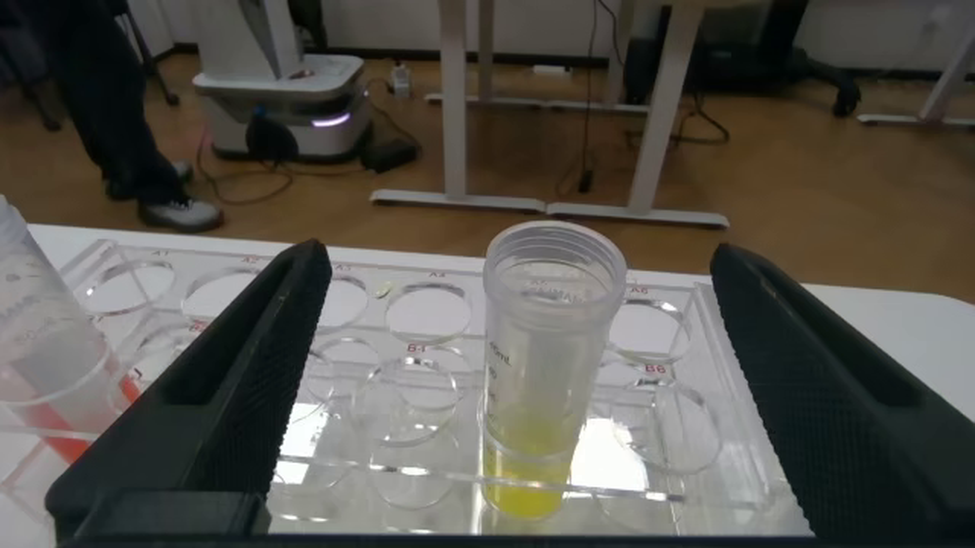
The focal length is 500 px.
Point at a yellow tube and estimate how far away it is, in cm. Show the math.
Pixel: (549, 381)
Edges: (488, 344), (601, 358)
Size in the image = sqrt((601 - 488)**2 + (358 - 344)**2) = 114 px
Physical size ~ 2.5 cm
Depth = focal length * physical size / size in the image = 500 * 2.5 / 114 = 11.0 cm
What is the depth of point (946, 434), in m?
0.077
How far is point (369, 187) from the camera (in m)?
1.777
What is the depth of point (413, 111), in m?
2.336
